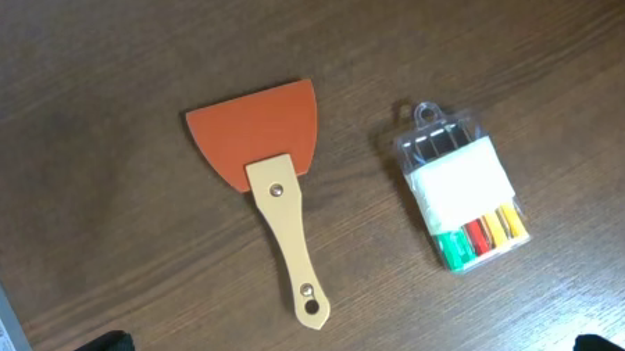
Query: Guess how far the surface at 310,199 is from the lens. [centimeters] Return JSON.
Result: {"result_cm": 35.1}
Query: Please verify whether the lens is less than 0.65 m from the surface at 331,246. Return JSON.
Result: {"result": true}
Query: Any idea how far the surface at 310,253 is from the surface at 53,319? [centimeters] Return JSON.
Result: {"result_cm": 19.3}
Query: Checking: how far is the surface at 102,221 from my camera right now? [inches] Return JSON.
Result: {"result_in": 13.9}
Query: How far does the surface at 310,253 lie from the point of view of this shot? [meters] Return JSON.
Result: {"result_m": 0.344}
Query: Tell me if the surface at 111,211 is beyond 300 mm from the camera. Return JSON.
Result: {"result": true}
